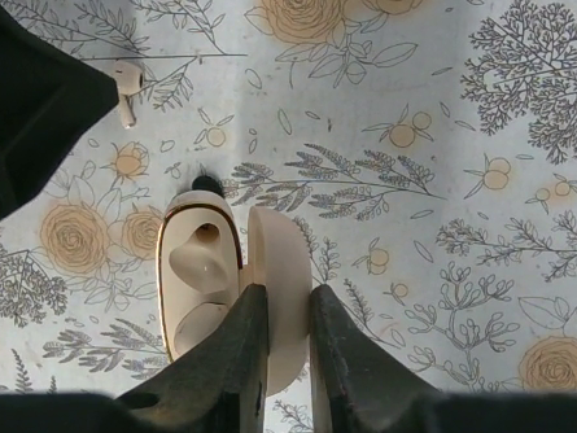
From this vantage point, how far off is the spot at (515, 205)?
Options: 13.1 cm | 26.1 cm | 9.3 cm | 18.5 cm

26.1 cm

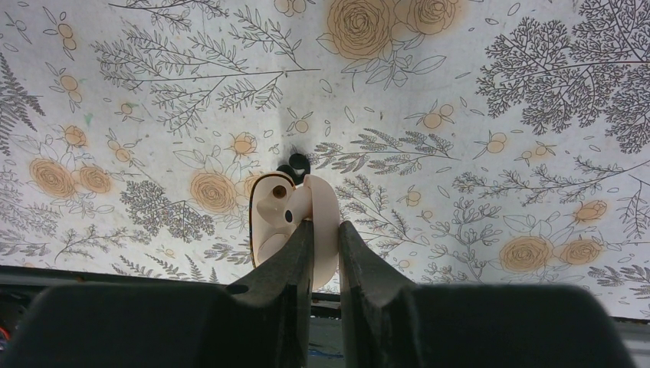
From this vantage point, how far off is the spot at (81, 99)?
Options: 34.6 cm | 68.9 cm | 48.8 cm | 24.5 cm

24.5 cm

